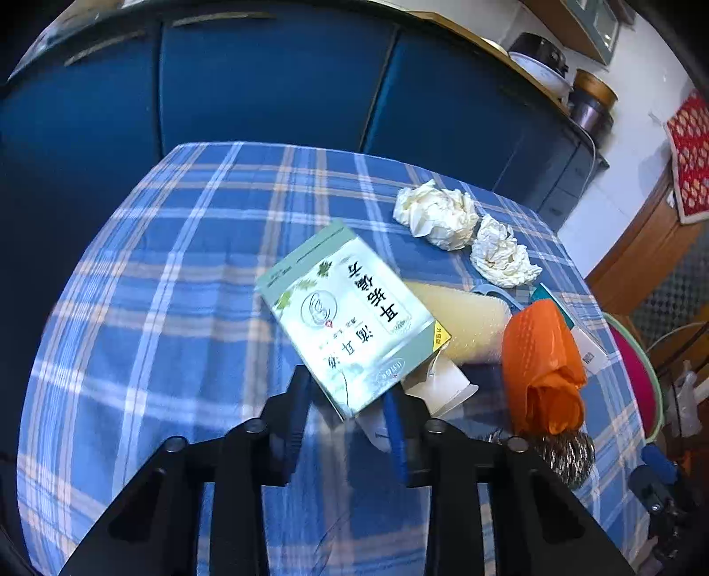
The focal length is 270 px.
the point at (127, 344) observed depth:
11.8 cm
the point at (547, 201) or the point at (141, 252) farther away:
the point at (547, 201)
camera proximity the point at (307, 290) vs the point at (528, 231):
the point at (307, 290)
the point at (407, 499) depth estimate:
10.6 cm
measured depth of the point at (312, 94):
36.0 cm
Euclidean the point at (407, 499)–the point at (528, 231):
35.7 cm
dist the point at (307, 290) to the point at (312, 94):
41.7 cm
